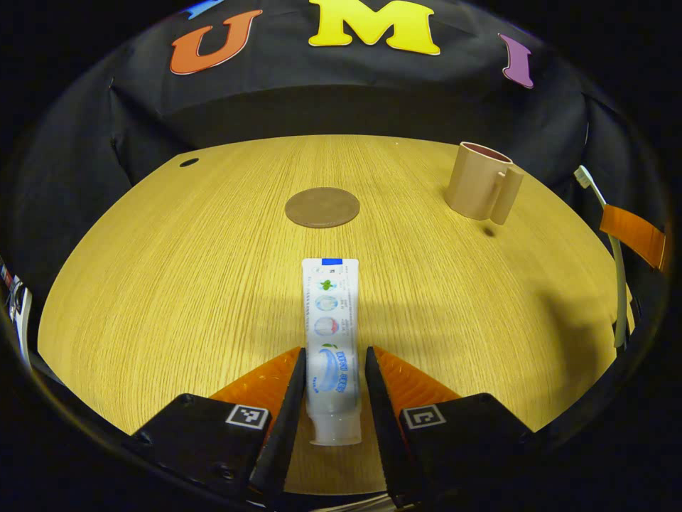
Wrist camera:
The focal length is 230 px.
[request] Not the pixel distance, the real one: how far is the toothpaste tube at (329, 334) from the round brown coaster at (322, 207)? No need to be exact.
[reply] Somewhere around 18 centimeters.
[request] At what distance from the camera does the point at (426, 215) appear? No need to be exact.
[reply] Roughly 26 centimeters from the viewpoint.
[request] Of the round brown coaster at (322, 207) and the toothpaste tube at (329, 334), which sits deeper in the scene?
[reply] My answer is the round brown coaster.
